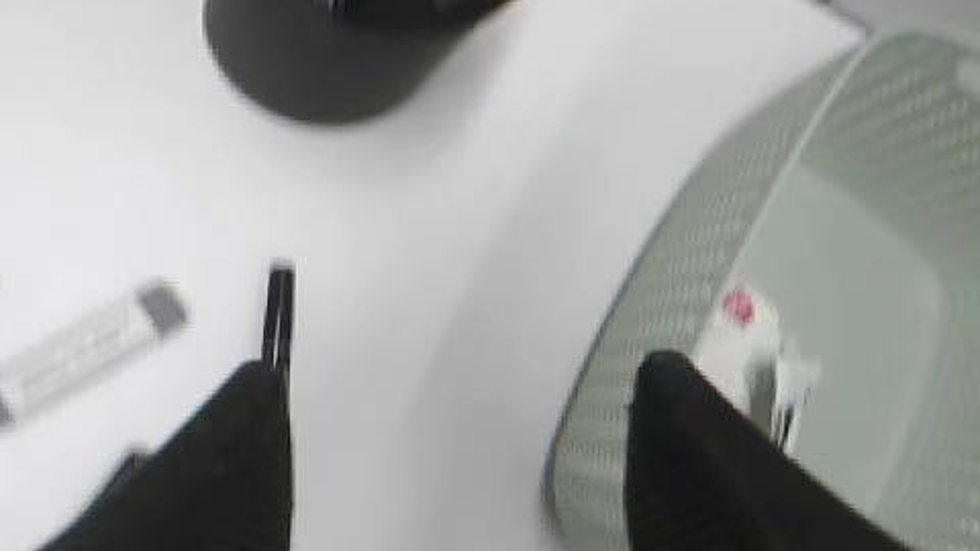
Relative to the TCP, is the basket at <883, 317> off to the right?
a) No
b) Yes
-> b
From the tips of the fingers, how far forward along the approach axis is the waste paper at <762, 360>?
a) 7.7 inches
b) 14.9 inches
-> a
Please estimate how far the basket at <883, 317> lies ahead of the gripper tips along its pointing axis.
a) 9.2 inches
b) 16.2 inches
-> a
You're trying to reach the waste paper at <762, 360>. Move left or right?
a) right
b) left
-> a
